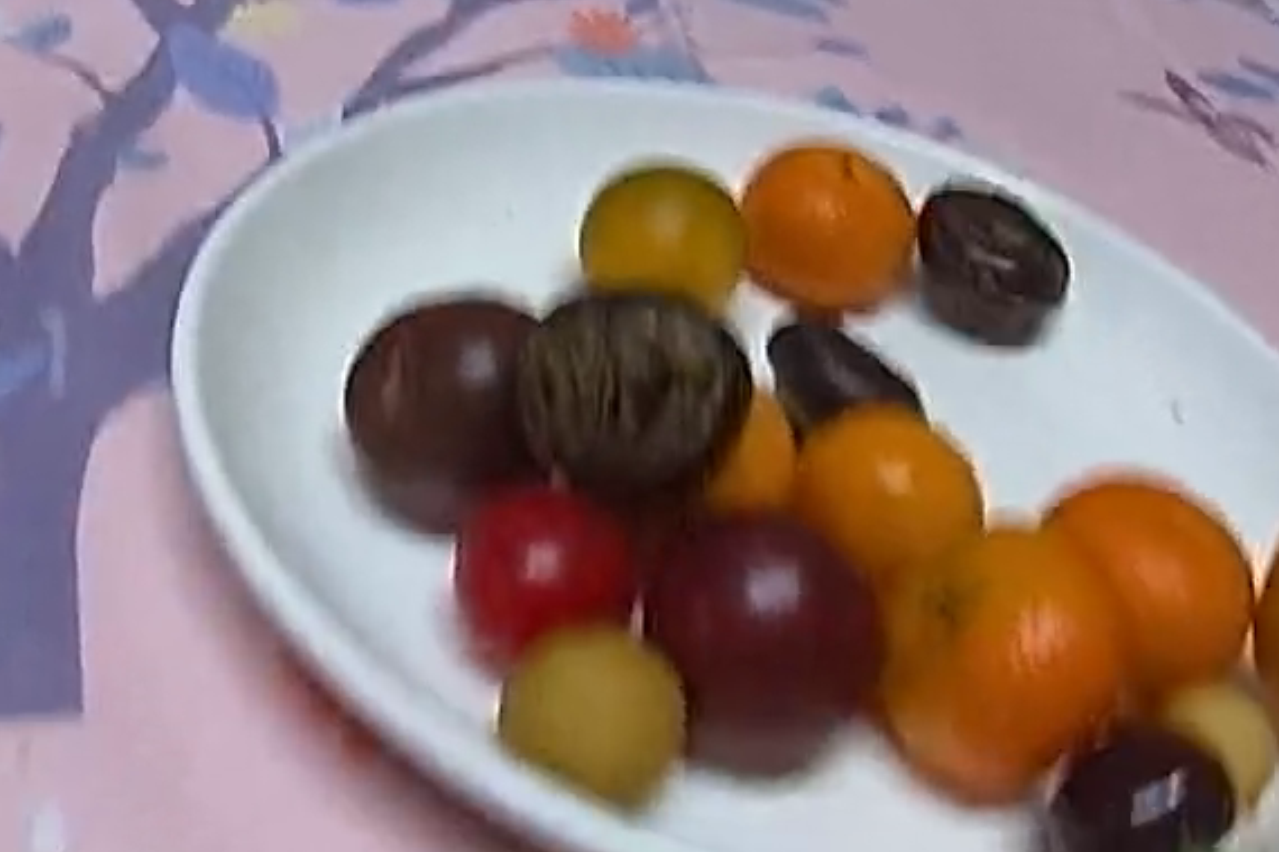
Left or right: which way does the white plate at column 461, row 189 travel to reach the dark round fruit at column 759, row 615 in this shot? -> right
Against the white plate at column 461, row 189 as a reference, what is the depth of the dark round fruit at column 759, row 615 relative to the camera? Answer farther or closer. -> closer
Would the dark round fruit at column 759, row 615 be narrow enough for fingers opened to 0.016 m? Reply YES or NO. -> NO
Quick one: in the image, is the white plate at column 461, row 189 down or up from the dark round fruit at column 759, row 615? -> up
